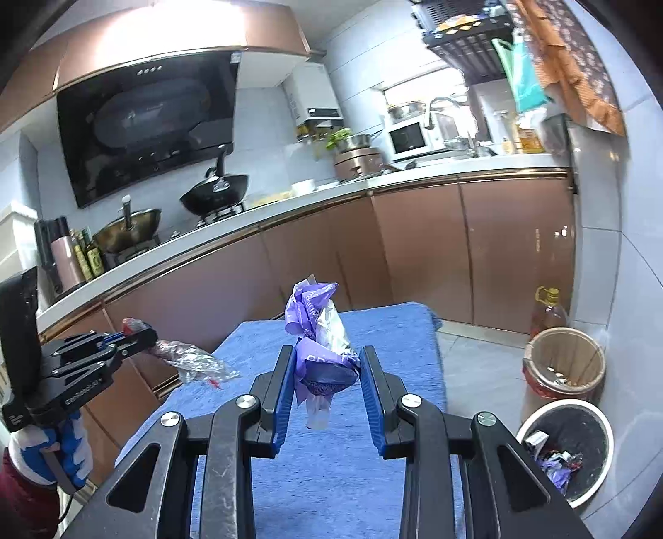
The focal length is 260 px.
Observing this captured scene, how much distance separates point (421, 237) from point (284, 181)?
0.906 metres

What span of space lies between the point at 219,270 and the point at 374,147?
1.249 metres

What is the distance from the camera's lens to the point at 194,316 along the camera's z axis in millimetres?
709

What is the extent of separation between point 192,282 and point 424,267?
0.951 m

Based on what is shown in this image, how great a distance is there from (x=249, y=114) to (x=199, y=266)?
1135mm

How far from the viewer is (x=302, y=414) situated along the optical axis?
391mm

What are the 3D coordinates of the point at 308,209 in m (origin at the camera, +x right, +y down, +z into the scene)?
(-0.069, -0.300, 0.942)

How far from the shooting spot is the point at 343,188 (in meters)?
1.030

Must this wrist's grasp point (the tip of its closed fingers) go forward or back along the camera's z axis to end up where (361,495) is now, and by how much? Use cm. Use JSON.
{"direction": "forward", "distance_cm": 10.1}

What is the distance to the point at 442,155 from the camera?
1235 mm

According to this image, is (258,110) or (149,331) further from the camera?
(258,110)

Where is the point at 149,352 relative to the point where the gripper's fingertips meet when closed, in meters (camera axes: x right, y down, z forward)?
(-0.161, 0.022, 0.055)

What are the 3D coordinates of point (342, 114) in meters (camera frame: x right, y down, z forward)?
(0.118, -1.295, 1.579)

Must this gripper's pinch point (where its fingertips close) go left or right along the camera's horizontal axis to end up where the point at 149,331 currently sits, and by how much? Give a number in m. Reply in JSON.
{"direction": "left", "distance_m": 0.160}

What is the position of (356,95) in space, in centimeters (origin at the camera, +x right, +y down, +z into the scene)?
(20.7, -137.4, 143.2)

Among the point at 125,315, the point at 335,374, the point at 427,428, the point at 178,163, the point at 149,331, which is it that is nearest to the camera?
the point at 427,428

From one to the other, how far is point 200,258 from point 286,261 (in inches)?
12.32

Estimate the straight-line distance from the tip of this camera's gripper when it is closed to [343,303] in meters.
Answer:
0.981

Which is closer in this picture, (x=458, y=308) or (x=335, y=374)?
(x=335, y=374)

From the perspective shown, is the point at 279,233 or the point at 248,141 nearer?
the point at 279,233

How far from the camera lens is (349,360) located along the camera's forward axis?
114mm

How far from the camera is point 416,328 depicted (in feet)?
1.737

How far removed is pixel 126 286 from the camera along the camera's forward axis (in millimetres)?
560

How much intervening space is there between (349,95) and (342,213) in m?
1.163

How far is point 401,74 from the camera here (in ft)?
3.854

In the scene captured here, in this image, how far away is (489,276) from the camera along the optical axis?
87.8 centimetres

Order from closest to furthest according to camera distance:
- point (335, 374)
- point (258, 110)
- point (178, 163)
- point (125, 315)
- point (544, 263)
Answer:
1. point (335, 374)
2. point (125, 315)
3. point (544, 263)
4. point (178, 163)
5. point (258, 110)
